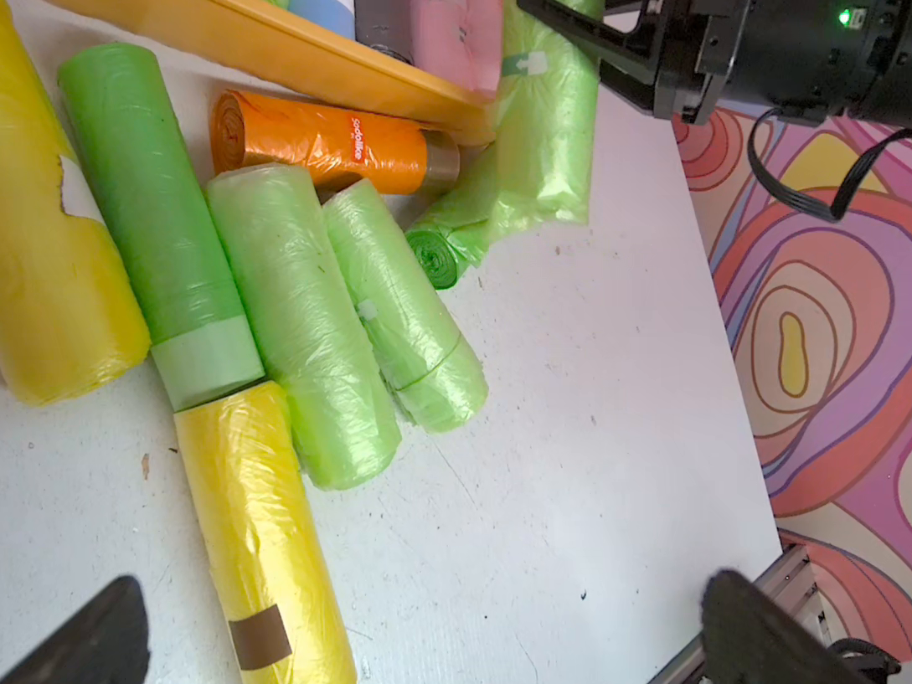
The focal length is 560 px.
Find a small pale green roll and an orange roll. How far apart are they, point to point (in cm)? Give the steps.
Small pale green roll: pixel (429, 364), depth ≈ 30.0 cm
Orange roll: pixel (345, 144), depth ≈ 30.4 cm
Offset in the image plane ≈ 12.0 cm
Depth offset = 30.4 − 30.0 = 0.4 cm
Total distance = √(offset in the image plane² + depth offset²) = √(12.0² + 0.4²) = 12.0 cm
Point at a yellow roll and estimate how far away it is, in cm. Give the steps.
Position in the image: (267, 566)
Edge pixels: (213, 578), (320, 550)
Size in the image = √((320 − 213)² + (578 − 550)²) = 111 px
True size ≈ 4.3 cm
Depth = focal length × true size / size in the image = 560 × 4.3 / 111 = 21.7 cm
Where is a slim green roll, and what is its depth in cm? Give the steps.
Position in the image: (127, 130)
Edge pixels: (96, 47), (219, 396)
Size in the image = √((219 − 96)² + (396 − 47)²) = 370 px
True size ≈ 14.4 cm
Depth = focal length × true size / size in the image = 560 × 14.4 / 370 = 21.8 cm
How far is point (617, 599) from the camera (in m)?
0.42
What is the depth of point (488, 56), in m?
0.39
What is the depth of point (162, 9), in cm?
25.2
